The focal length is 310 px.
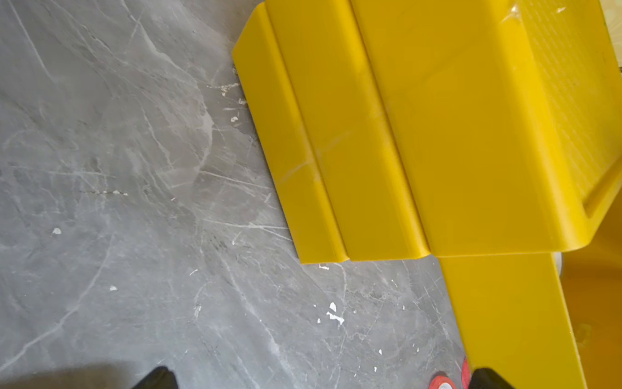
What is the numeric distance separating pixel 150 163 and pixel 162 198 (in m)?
0.028

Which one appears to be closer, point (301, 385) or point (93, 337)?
point (93, 337)

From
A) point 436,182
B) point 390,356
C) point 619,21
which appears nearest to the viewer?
point 436,182

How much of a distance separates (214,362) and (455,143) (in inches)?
9.16

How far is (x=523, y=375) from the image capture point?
155mm

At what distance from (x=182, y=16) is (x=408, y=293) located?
1.222 ft

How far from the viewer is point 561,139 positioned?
0.442 feet

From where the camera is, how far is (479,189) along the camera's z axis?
0.479ft

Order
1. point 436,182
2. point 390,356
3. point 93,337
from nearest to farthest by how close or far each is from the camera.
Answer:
1. point 436,182
2. point 93,337
3. point 390,356

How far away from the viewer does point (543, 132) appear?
0.126m

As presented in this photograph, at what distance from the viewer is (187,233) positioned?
0.255 m

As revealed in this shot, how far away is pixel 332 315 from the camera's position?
31.7cm

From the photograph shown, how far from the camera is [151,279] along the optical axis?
9.23 inches

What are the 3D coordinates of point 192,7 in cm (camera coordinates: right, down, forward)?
(-11.0, -16.2, 29.8)

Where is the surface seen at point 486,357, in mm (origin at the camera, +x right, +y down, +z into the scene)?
(101, 88, 170)

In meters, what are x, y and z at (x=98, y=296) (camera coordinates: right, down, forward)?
(-0.148, 0.067, 0.215)

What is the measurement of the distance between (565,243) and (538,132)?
0.147 ft

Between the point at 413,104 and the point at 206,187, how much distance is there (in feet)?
0.607

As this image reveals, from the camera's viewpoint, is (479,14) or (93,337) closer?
(479,14)

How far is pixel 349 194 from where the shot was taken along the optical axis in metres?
0.218

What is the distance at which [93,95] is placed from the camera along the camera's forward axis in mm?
239

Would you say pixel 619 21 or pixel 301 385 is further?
pixel 619 21

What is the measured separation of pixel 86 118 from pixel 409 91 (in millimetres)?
228
